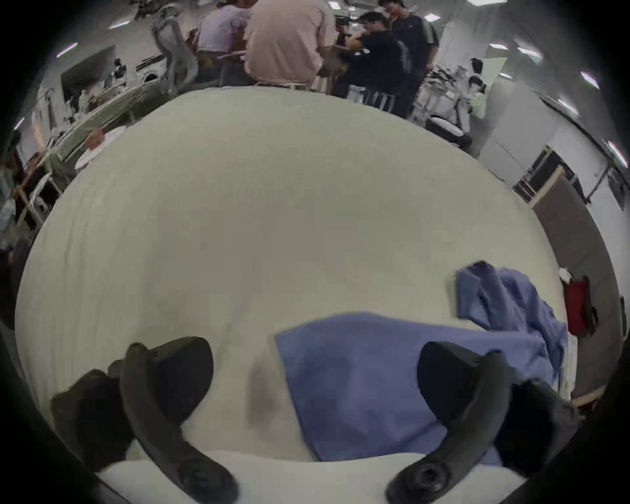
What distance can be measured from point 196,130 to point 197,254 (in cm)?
34.3

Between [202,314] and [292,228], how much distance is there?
127 mm

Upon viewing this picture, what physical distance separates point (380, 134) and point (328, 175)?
28.2cm

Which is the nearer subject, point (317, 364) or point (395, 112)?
point (317, 364)

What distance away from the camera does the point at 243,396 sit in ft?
0.36

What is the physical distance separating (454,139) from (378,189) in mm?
2807

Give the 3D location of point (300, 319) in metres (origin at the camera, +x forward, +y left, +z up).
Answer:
(0.154, 0.013, -0.057)

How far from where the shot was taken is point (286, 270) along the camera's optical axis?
0.17 metres

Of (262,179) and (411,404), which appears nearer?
(411,404)

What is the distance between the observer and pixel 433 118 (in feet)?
5.95

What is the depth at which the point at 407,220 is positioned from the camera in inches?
9.58

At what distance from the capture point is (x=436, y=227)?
0.820ft

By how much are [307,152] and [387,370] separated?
328 millimetres

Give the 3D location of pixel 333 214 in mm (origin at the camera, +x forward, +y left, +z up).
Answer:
(223, -22, 46)

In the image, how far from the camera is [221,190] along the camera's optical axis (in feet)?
0.71

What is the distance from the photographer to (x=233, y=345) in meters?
0.13

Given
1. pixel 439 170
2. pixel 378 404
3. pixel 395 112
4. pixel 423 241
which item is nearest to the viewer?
pixel 378 404

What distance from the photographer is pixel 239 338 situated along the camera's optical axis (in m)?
0.13

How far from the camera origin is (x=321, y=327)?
0.495 ft

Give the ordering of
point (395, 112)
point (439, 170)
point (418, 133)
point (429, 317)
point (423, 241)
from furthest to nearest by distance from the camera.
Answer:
point (395, 112)
point (418, 133)
point (439, 170)
point (423, 241)
point (429, 317)

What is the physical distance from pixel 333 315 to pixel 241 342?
0.271 feet

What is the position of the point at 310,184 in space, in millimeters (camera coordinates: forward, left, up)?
(246, 7, 94)

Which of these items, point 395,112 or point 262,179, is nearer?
point 262,179
